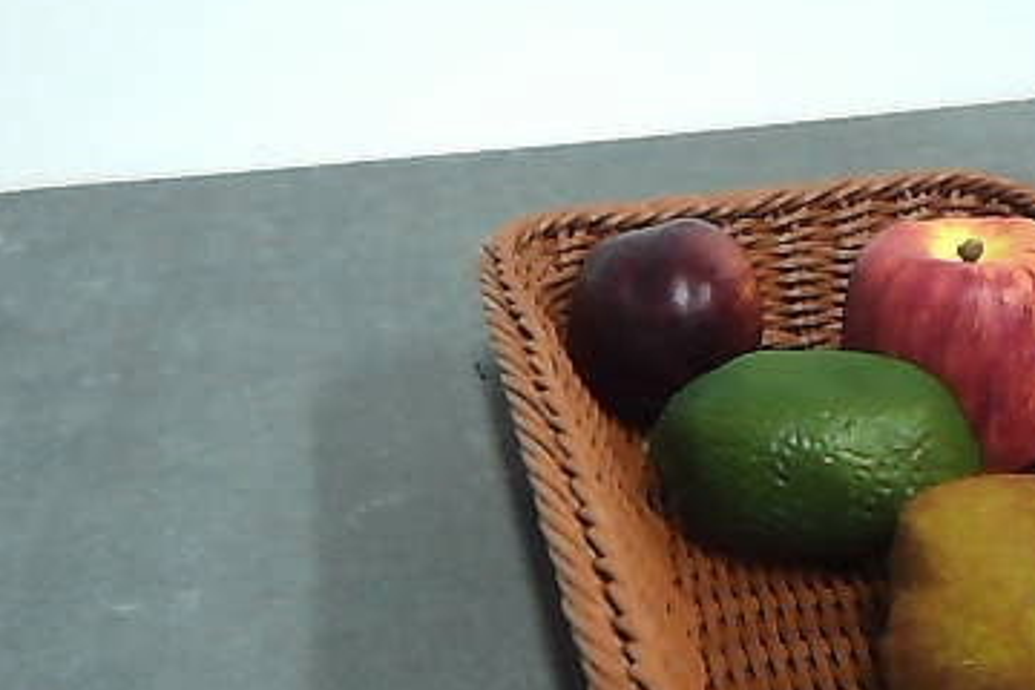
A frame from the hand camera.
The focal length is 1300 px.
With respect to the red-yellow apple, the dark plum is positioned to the left in the frame.
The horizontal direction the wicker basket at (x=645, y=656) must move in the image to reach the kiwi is right.
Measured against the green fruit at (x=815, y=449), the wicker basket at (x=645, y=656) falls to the left in the image.
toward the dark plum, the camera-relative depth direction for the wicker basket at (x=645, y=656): farther
